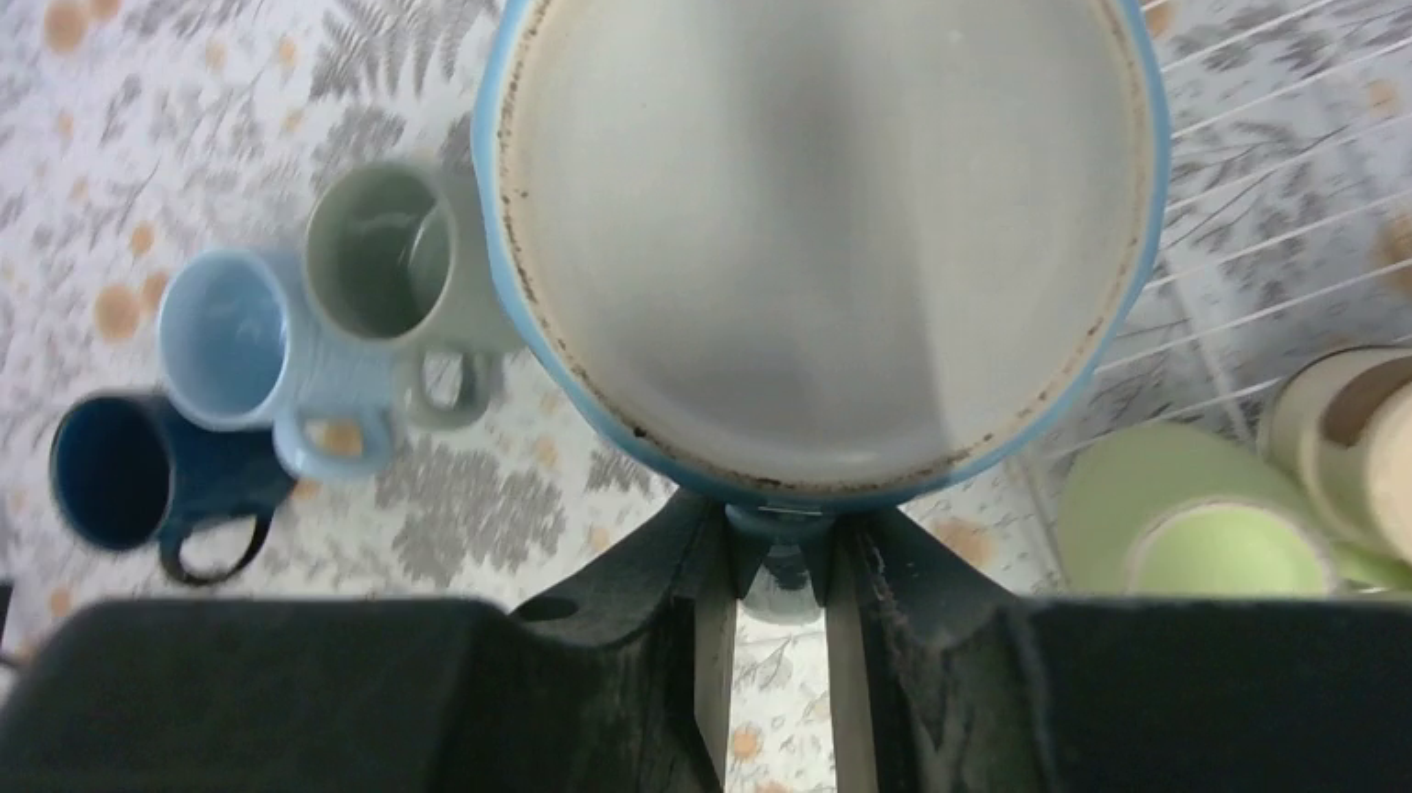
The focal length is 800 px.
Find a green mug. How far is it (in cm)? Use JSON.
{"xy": [1187, 522], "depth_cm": 22.3}
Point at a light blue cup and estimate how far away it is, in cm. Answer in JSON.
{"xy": [261, 371], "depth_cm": 43.1}
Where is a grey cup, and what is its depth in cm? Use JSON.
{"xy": [397, 270], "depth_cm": 45.1}
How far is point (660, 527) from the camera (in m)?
0.100
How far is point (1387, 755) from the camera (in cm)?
3.0
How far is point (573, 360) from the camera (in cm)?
9.4
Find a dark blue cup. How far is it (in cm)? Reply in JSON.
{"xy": [158, 500], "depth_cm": 46.0}
